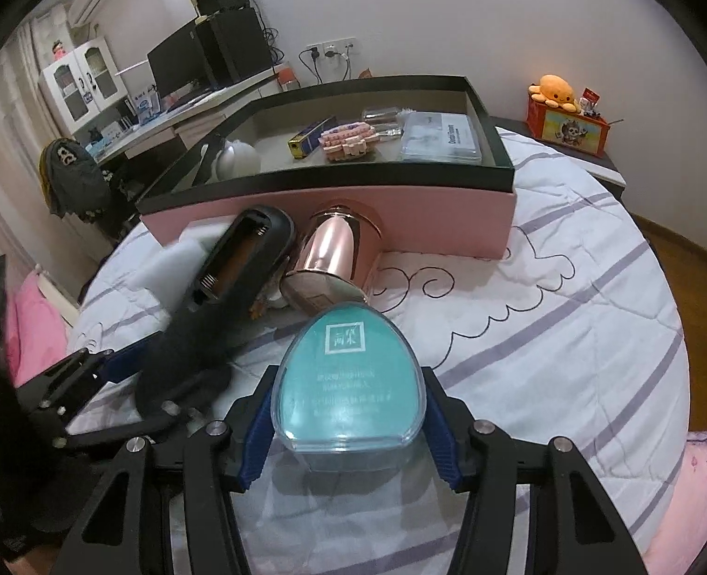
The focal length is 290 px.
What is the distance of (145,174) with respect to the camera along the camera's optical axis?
1.37m

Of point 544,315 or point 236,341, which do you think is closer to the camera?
point 544,315

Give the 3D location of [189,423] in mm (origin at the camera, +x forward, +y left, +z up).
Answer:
(108, 77, -64)

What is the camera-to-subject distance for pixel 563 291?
131 millimetres

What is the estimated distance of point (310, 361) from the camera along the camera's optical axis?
0.10 meters

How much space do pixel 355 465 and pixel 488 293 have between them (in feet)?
0.35

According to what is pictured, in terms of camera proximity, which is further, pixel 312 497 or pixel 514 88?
pixel 514 88

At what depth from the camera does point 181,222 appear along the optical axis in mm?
192

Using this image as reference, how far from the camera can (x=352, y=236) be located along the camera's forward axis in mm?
138

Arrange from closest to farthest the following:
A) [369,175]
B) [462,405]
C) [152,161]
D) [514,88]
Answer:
1. [462,405]
2. [369,175]
3. [514,88]
4. [152,161]

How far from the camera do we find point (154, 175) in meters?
1.43

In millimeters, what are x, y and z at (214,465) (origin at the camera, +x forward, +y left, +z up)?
(56, 35, -45)

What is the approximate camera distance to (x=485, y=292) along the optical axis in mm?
142

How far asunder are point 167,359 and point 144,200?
158mm

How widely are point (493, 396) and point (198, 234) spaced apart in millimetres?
193

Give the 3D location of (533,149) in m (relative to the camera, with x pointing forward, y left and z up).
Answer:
(0.222, -0.180, 0.140)

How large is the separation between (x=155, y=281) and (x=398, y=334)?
0.14 metres

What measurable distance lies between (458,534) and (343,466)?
2.21 inches

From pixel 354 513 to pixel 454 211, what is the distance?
0.484 ft

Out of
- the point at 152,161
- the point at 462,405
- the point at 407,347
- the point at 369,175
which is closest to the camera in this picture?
the point at 462,405

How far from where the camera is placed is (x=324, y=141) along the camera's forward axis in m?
0.23

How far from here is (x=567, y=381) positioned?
0.10 meters

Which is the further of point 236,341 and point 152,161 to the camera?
point 152,161
